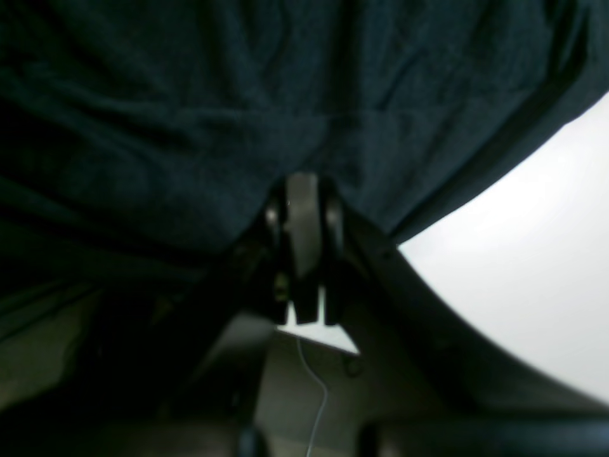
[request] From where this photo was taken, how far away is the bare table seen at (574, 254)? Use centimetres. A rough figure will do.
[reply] 19 cm
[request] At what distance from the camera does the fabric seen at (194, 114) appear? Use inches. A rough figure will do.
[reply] 6 in
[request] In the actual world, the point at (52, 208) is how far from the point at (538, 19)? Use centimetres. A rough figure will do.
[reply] 25 cm
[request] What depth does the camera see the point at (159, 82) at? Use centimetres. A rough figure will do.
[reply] 14 cm
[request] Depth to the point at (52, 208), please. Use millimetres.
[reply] 139 mm
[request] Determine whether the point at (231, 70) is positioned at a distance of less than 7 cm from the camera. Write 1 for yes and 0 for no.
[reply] 0
